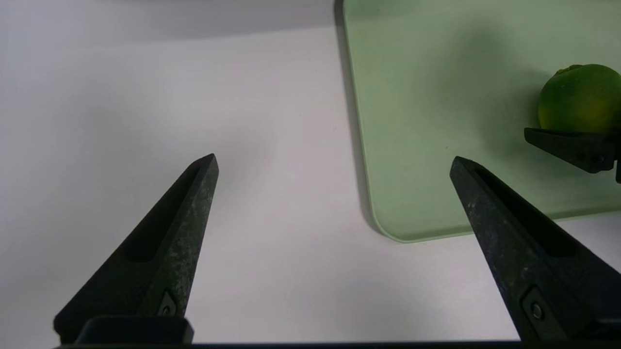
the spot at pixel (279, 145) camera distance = 306 millimetres
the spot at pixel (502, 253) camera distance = 90 millimetres
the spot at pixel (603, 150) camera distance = 235 millimetres
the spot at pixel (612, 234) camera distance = 316 millimetres
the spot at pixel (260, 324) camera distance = 287 millimetres
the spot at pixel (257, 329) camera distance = 287 millimetres
